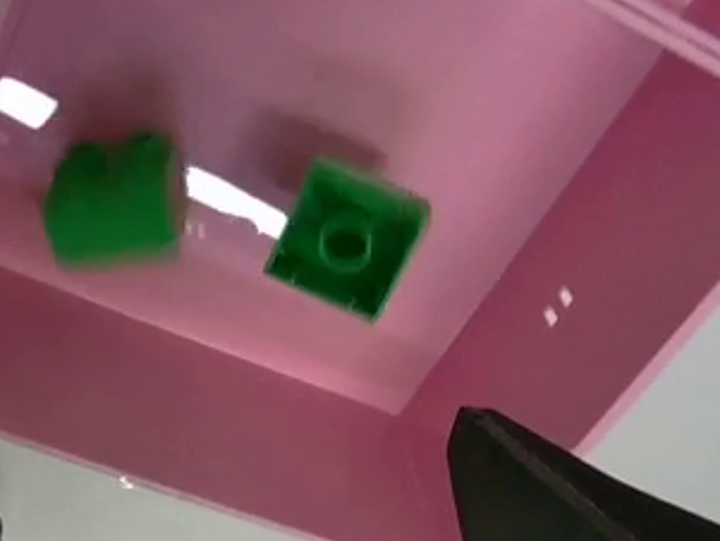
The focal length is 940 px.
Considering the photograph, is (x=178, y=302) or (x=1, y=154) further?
(x=178, y=302)

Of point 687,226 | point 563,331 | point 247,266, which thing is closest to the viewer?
point 687,226

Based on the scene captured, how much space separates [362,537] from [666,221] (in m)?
0.11

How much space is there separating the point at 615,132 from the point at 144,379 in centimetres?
14.7

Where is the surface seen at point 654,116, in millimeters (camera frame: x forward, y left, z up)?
(260, -76, 40)

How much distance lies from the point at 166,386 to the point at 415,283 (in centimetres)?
8.2

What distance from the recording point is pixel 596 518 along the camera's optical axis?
0.325 feet

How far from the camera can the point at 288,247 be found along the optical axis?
23.9 centimetres

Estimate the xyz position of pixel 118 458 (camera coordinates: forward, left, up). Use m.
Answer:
(0.232, 0.061, -0.048)

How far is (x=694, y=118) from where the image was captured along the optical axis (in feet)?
0.81

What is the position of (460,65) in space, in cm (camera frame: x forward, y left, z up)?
(26.0, -2.6, 5.5)

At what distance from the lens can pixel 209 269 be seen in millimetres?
279

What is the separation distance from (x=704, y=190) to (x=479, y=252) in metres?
0.07

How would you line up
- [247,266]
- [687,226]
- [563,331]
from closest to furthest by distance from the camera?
[687,226] < [563,331] < [247,266]

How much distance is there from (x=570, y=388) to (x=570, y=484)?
0.14 m

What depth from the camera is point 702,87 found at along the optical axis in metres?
0.25

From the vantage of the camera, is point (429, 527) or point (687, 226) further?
point (429, 527)

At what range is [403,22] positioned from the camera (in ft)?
0.82

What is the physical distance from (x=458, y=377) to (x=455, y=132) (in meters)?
0.08

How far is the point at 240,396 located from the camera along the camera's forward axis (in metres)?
0.28

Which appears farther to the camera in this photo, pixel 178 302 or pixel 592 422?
pixel 178 302

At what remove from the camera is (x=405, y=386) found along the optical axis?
31.2 cm

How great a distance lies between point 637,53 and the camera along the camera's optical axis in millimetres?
267
